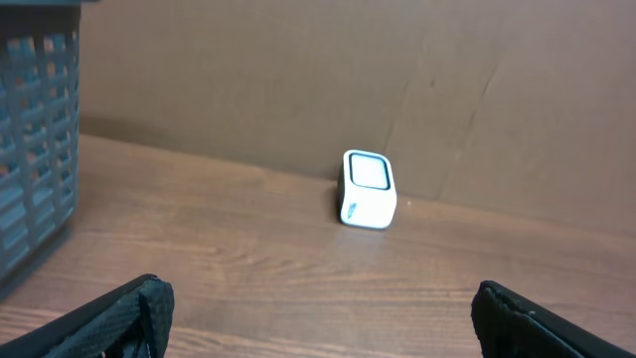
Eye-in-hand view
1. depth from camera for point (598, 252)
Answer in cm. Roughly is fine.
65 cm.
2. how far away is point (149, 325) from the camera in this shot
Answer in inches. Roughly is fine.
3 in.
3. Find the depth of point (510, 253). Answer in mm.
576 mm.
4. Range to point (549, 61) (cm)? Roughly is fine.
57 cm.
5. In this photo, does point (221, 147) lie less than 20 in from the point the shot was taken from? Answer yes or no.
No.
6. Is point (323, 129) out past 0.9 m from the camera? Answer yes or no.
No.
